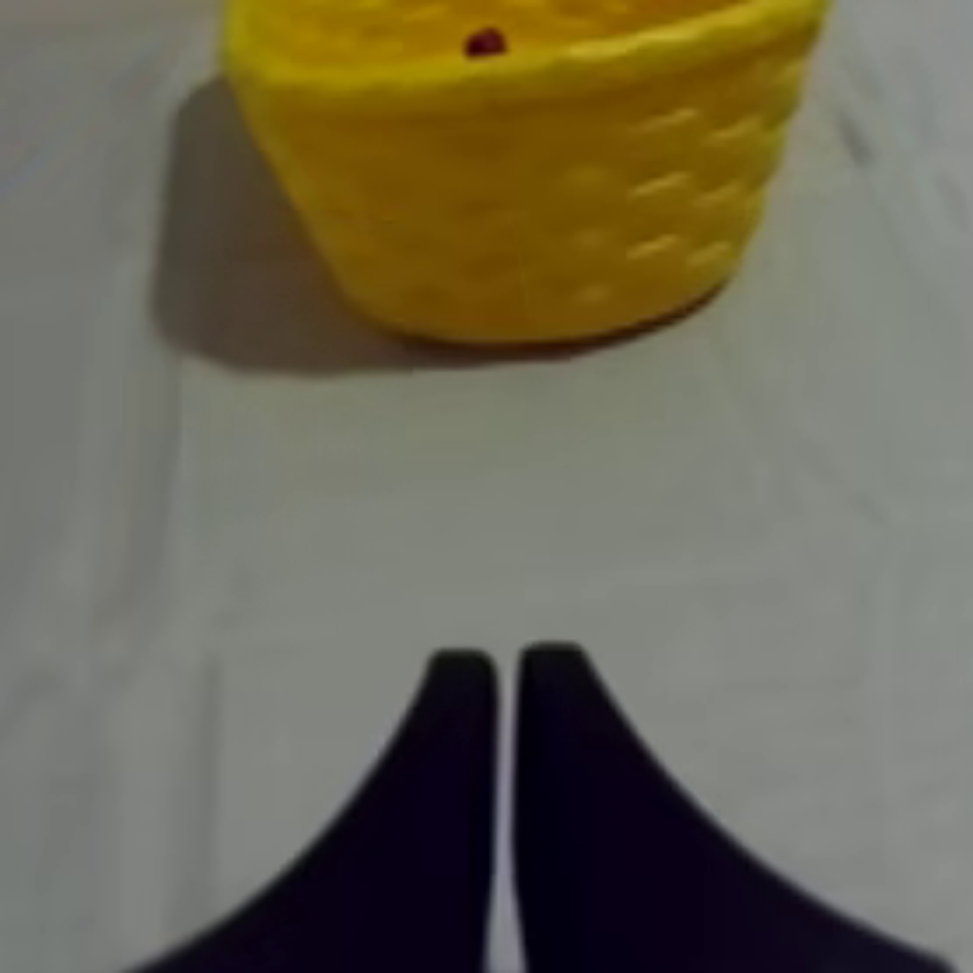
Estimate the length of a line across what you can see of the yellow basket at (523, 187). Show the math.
Real size ≈ 17.0 cm
Edge pixels: (232, 77), (799, 77)
Apparent size = 799 − 232 = 567 px
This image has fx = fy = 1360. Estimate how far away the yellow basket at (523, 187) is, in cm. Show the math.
Depth = focal length × real size ÷ apparent size = 1360 × 17.0 ÷ 567 = 40.8 cm
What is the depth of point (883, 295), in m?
0.448
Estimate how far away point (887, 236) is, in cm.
47.4
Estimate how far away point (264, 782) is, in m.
0.330
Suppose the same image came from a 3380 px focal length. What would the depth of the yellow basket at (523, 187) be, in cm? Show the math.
Depth = focal length × real size ÷ apparent size = 3380 × 17.0 ÷ 567 = 101.3 cm
